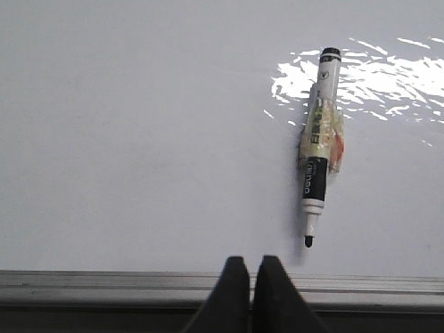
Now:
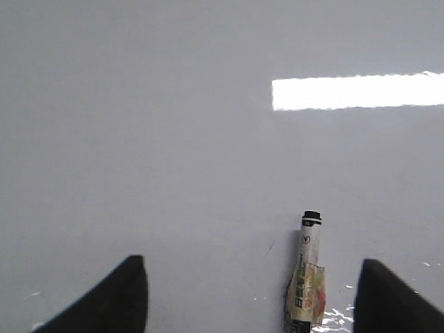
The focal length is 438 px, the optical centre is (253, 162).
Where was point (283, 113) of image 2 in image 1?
out of view
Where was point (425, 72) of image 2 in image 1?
out of view
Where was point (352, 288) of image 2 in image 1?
[371, 140]
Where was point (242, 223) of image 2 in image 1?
[251, 72]
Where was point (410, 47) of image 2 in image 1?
out of view
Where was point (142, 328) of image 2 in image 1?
on the gripper
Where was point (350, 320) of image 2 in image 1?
[370, 173]
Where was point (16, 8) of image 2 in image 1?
out of view
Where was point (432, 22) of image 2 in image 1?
out of view
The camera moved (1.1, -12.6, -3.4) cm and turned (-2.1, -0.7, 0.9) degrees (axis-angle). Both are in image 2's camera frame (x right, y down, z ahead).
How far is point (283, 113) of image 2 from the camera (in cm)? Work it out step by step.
Match in image 1: out of view, so can't triangulate
Depth ≈ 37.9 cm
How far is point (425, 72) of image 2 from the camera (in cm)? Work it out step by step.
Match in image 1: out of view, so can't triangulate
Depth ≈ 39.5 cm
